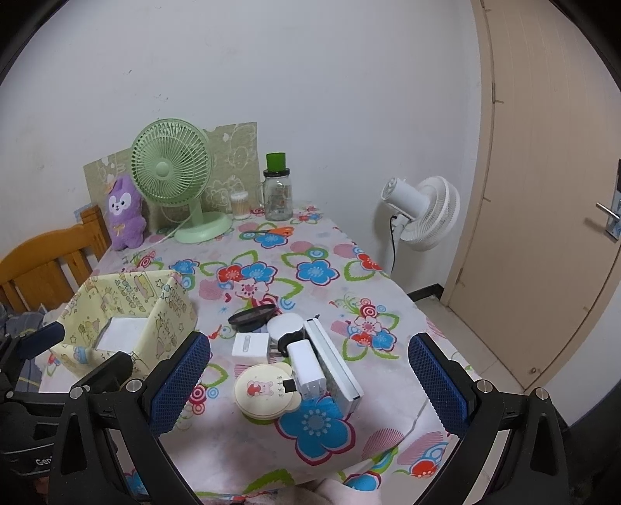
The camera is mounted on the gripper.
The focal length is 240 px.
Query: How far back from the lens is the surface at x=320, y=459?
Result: ~18.2 cm
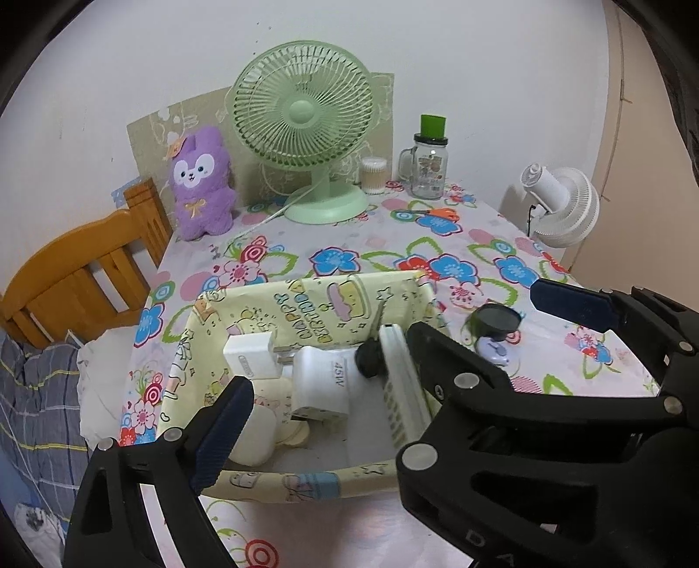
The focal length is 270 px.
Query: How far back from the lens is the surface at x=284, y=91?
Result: ~26.7 cm
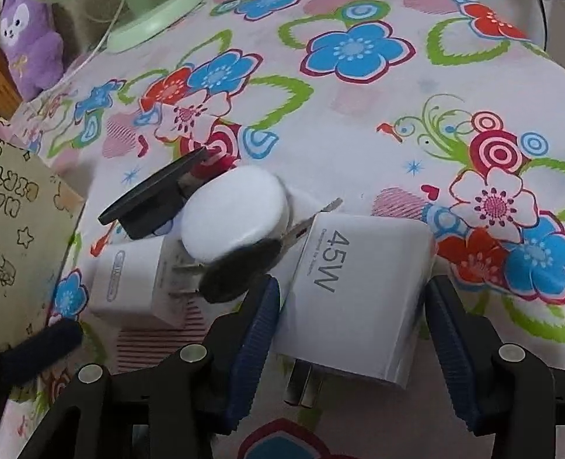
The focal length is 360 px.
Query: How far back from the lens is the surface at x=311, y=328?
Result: ~10.9 cm
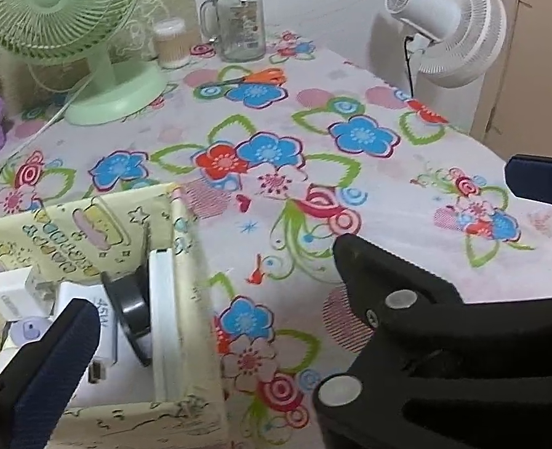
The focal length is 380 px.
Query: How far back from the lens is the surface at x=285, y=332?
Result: ~27.4 cm
